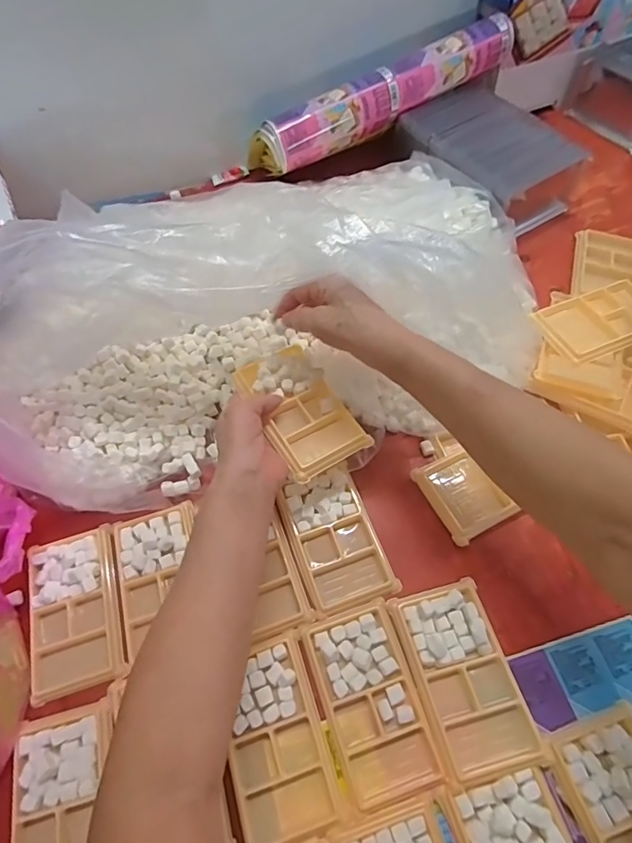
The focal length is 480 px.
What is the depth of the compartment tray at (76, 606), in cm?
44.2
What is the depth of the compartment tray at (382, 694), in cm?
39.2
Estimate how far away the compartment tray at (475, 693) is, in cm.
39.4
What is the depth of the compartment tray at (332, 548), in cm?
45.6
